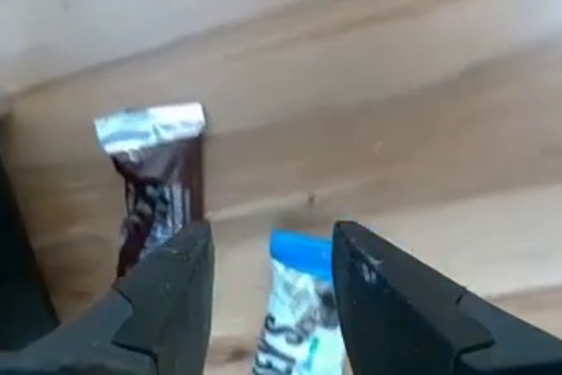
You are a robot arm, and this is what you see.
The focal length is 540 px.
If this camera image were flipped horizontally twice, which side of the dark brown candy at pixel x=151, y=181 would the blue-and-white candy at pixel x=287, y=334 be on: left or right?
Right
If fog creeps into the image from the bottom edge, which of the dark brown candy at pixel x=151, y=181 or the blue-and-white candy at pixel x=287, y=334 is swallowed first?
The blue-and-white candy
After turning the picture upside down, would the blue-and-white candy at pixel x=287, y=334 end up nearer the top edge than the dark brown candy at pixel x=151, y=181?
Yes
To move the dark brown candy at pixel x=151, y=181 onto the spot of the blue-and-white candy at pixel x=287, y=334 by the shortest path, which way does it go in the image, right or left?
Right
